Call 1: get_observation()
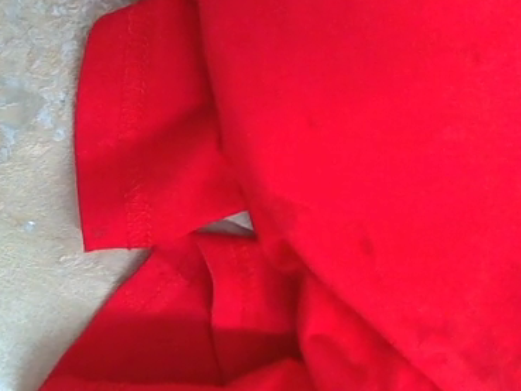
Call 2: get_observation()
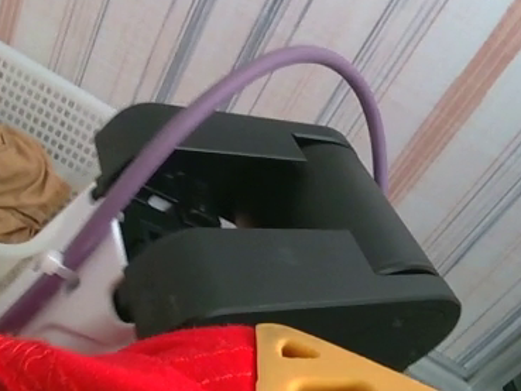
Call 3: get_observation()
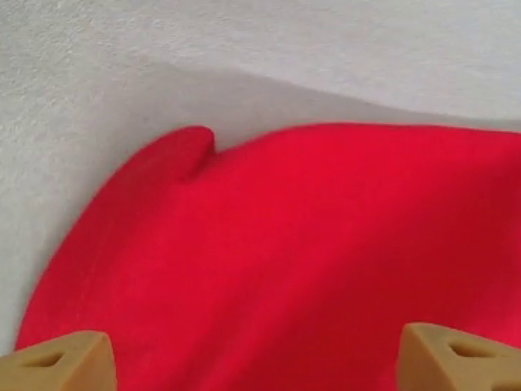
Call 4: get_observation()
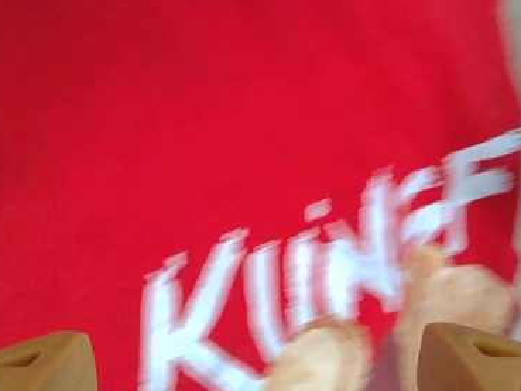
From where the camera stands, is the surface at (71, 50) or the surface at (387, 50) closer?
For the surface at (71, 50) versus the surface at (387, 50), closer to the camera is the surface at (71, 50).
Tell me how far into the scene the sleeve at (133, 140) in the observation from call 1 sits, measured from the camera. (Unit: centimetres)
Along the camera's viewing axis, the sleeve at (133, 140) in the observation from call 1 is 17.1 cm out.
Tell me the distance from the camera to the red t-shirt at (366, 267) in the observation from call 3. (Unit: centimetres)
The camera is separated from the red t-shirt at (366, 267) in the observation from call 3 by 17.2 cm.
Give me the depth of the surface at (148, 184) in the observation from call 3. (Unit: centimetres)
The surface at (148, 184) in the observation from call 3 sits 14.9 cm from the camera.
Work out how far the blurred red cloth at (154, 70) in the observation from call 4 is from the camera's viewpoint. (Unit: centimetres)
The range from the camera to the blurred red cloth at (154, 70) in the observation from call 4 is 15.5 cm.
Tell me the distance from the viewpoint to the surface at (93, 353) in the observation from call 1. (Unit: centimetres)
From the lens, the surface at (93, 353) in the observation from call 1 is about 18.1 cm away.
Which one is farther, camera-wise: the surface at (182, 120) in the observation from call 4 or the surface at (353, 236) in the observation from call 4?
Of the surface at (182, 120) in the observation from call 4 and the surface at (353, 236) in the observation from call 4, the more remote from the camera is the surface at (353, 236) in the observation from call 4.
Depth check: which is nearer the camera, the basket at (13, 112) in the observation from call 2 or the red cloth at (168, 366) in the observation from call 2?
The basket at (13, 112) in the observation from call 2 and the red cloth at (168, 366) in the observation from call 2 differ in depth, and the closer of them is the red cloth.
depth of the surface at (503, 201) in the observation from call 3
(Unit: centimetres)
Along the camera's viewing axis, the surface at (503, 201) in the observation from call 3 is 18.3 cm out.
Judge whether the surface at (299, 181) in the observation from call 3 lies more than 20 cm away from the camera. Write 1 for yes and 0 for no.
0
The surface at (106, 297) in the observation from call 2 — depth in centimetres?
Along the camera's viewing axis, the surface at (106, 297) in the observation from call 2 is 17.0 cm out.
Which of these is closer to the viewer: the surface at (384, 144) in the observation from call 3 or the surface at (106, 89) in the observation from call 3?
When the surface at (384, 144) in the observation from call 3 and the surface at (106, 89) in the observation from call 3 are compared by distance to the camera, the closer is the surface at (106, 89) in the observation from call 3.
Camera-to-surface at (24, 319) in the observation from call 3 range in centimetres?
The surface at (24, 319) in the observation from call 3 sits 14.8 cm from the camera.
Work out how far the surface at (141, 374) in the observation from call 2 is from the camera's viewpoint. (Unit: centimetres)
Looking through the camera, the surface at (141, 374) in the observation from call 2 is about 7.0 cm away.
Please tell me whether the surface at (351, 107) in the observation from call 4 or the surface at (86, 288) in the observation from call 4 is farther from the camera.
Seen from the camera, of the surface at (351, 107) in the observation from call 4 and the surface at (86, 288) in the observation from call 4 the further one is the surface at (351, 107) in the observation from call 4.
